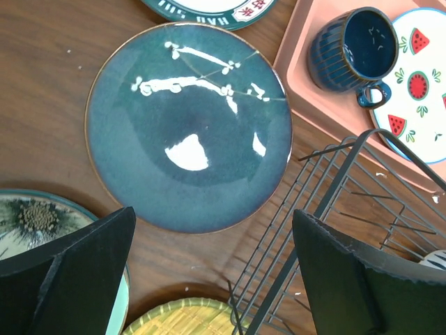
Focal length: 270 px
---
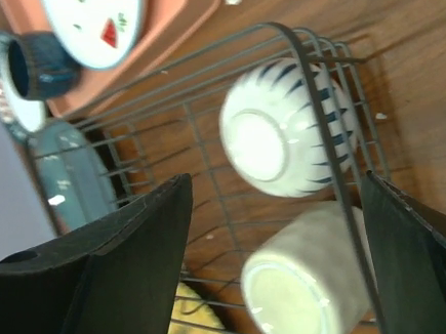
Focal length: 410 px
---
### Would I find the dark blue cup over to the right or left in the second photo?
left

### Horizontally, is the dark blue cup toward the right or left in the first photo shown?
right

